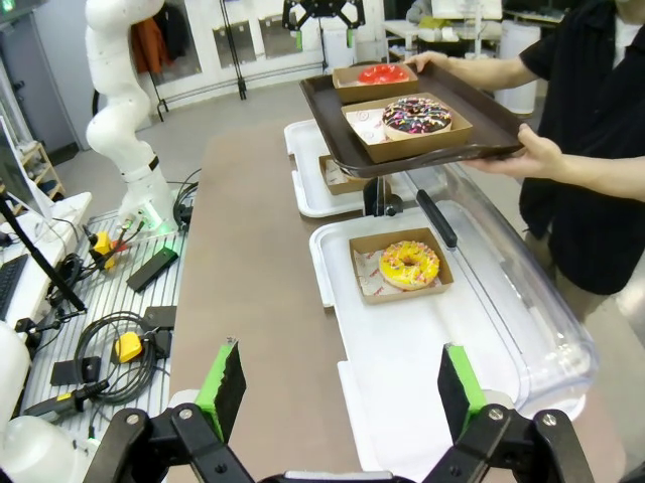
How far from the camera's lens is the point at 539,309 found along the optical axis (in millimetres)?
315

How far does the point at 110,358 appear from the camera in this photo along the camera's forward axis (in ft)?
2.261

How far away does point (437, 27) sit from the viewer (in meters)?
2.629

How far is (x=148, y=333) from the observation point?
72.0 centimetres

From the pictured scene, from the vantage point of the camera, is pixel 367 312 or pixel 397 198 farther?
pixel 397 198

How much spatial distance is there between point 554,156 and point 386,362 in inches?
13.72

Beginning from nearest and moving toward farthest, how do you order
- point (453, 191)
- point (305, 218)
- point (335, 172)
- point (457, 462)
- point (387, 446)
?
point (457, 462), point (387, 446), point (453, 191), point (305, 218), point (335, 172)

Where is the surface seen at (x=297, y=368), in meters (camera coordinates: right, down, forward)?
(-0.036, 0.167, 0.496)

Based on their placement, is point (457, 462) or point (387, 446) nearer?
point (457, 462)

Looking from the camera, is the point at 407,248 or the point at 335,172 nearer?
the point at 407,248

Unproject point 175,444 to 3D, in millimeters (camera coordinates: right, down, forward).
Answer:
(-46, 60, 96)

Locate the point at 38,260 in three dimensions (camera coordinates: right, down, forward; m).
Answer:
(-0.569, 0.020, 0.573)

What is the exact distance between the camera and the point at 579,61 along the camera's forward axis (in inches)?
16.97

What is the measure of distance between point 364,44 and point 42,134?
4.164 metres

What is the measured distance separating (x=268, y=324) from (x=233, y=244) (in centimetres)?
21.5

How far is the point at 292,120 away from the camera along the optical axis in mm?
1106

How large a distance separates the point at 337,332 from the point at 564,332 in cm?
32.1

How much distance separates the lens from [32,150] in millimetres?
2476

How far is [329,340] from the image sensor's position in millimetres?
524

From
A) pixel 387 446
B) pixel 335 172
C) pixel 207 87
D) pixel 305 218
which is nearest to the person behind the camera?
pixel 387 446

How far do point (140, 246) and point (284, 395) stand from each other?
0.731 m

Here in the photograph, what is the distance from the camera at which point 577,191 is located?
51.3 centimetres

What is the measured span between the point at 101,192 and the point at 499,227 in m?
3.257
